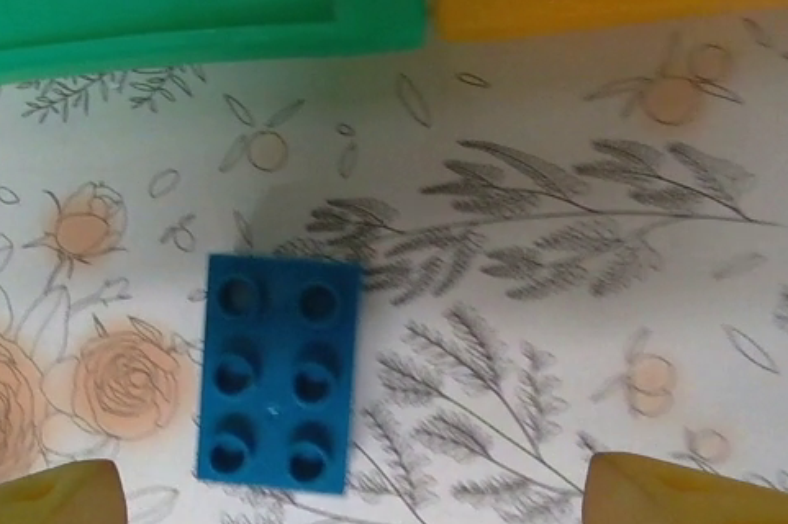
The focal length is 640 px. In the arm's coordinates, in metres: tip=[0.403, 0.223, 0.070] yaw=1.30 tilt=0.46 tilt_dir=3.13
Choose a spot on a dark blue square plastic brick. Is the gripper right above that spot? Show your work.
Dark blue square plastic brick: at (282, 315)
Where the gripper would land: (381, 400)
Gap right in the image ~ -0.018 m
Gap up in the image ~ 0.022 m
Image right, in the arm's axes = (cos(yaw), sin(yaw)) = (cos(1.30), sin(1.30)) = (0.267, 0.964)
Image up, in the arm's axes = (-sin(yaw), cos(yaw)) = (-0.964, 0.267)
Move = gap right * image right + gap up * image up = -0.018 * (0.267, 0.964) + 0.022 * (-0.964, 0.267) = (-0.026, -0.011) m
Goal = tip + move = (0.403, 0.223) + (-0.026, -0.011) = (0.377, 0.212) m
Distance to move = sqrt((-0.026)**2 + (-0.011)**2) = 0.028 m
Lined up (within 0.02 m)? 0.028 >= 0.02, so no
